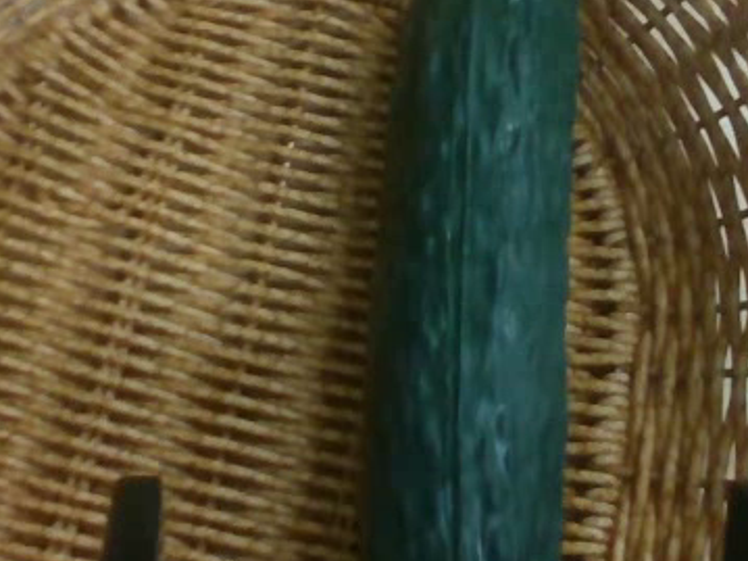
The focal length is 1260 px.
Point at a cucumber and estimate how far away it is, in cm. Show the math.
Location: (478, 247)
Edge pixels: (383, 294), (568, 301)
Size in the image = √((568 − 383)² + (301 − 294)²) = 185 px
Actual size ≈ 3.6 cm
Depth = focal length × actual size / size in the image = 1260 × 3.6 / 185 = 24.5 cm
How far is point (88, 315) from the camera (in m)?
0.287
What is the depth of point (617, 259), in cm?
28.2
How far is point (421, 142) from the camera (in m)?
0.262
